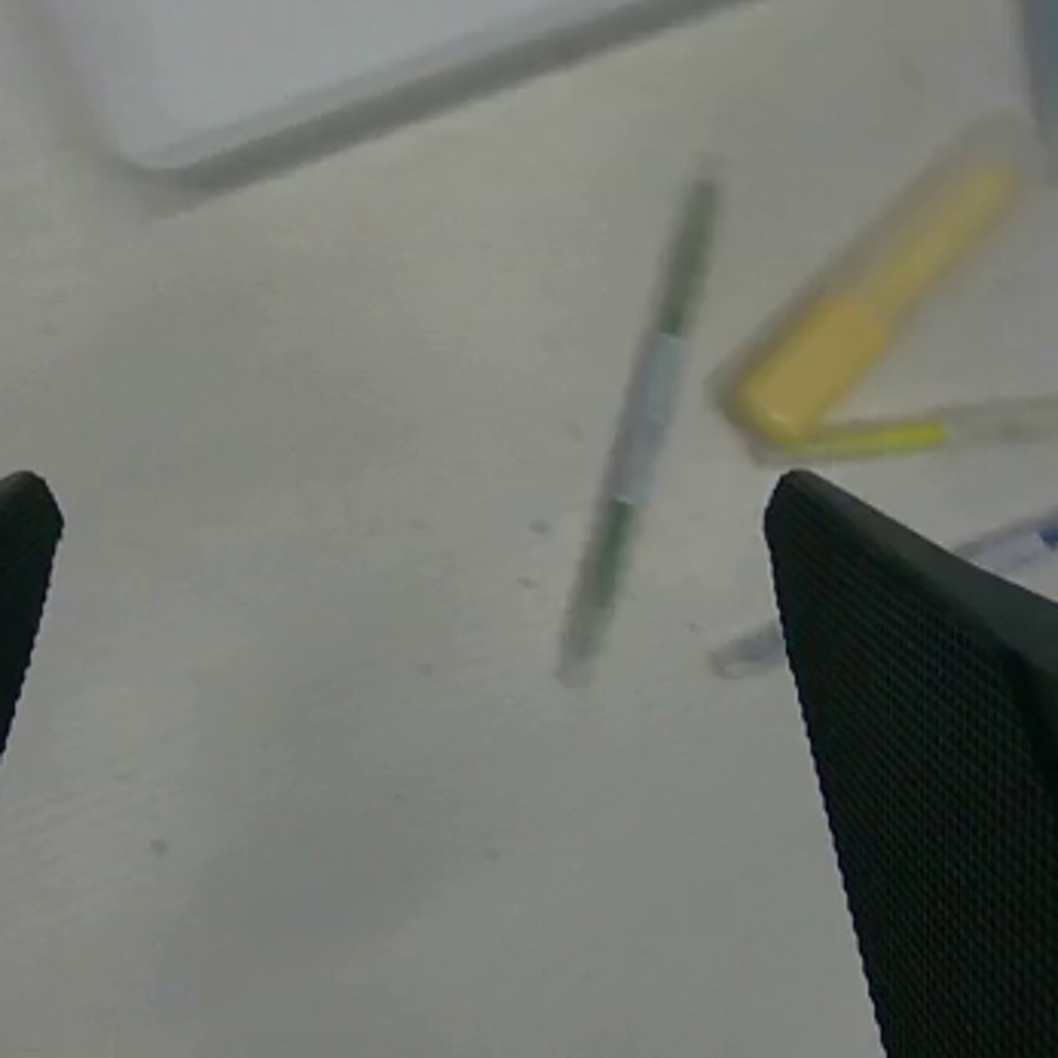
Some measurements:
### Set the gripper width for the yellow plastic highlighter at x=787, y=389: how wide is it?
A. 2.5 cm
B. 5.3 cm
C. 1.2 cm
A

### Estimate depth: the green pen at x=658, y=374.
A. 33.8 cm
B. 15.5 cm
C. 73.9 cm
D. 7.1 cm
A

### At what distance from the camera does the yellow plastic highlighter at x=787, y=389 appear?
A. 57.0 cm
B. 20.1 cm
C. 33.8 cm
C

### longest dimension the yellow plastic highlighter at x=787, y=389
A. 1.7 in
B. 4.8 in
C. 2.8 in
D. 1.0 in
B

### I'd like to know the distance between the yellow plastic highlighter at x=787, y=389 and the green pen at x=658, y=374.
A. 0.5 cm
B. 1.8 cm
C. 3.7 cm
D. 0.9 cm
C

